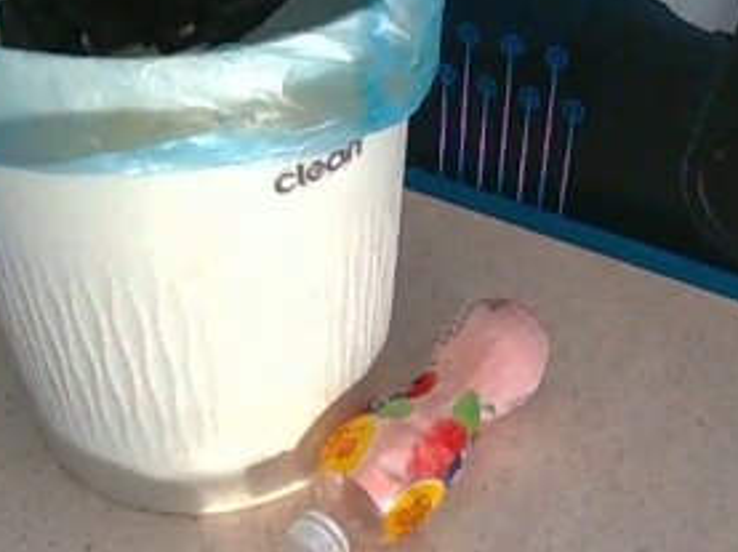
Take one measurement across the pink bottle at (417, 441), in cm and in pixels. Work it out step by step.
Physical size ≈ 5.8 cm
Edge pixels: (379, 403), (454, 478)
Apparent size = √((454 − 379)² + (478 − 403)²) = 106 px
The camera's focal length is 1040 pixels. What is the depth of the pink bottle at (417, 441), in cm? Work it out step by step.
Distance = focal length × physical size / apparent size = 1040 × 5.8 / 106 = 56.9 cm
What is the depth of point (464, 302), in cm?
74.2
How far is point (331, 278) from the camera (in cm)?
51.5
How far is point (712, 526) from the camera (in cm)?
58.8
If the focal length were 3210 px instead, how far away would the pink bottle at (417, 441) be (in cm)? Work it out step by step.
Distance = focal length × physical size / apparent size = 3210 × 5.8 / 106 = 175.6 cm
